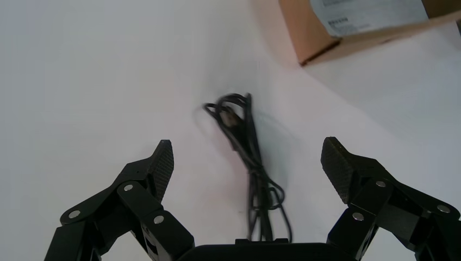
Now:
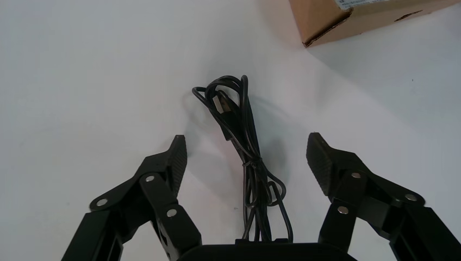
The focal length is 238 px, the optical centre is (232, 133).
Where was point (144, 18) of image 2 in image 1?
[159, 42]
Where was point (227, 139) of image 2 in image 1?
[233, 150]
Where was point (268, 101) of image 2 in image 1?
[268, 114]
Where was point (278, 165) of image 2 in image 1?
[277, 172]
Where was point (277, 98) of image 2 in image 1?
[276, 112]
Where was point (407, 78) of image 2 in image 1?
[394, 93]
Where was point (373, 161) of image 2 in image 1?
hidden
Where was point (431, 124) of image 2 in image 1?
[417, 135]
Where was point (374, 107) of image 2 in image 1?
[364, 120]
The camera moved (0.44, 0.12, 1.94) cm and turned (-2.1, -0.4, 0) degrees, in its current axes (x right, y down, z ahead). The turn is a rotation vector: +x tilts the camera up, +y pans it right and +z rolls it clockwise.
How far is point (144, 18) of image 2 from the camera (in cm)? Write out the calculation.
In image 1: (159, 42)
Lens distortion: small
Without the rotation = (159, 42) rotated by (2.1, 0.4, 0) degrees = (160, 32)
Disparity in x = 160 - 144 = 16 px
Pixels from centre = 160 - 232 = -72 px
Depth = (focal length * move right - pixels from centre * move ahead) / disparity = (238 * 0.44 - (-72) * 1.94) / 16 = (104.72 - (-139.68)) / 16 = 244.4 / 16 = 15.3 cm
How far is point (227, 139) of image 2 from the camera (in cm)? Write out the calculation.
In image 1: (233, 150)
Lens distortion: small
Without the rotation = (233, 150) rotated by (2.1, 0.4, 0) degrees = (235, 141)
Disparity in x = 235 - 227 = 8 px, too small to triangulate
Depth ≈ 16.6 cm
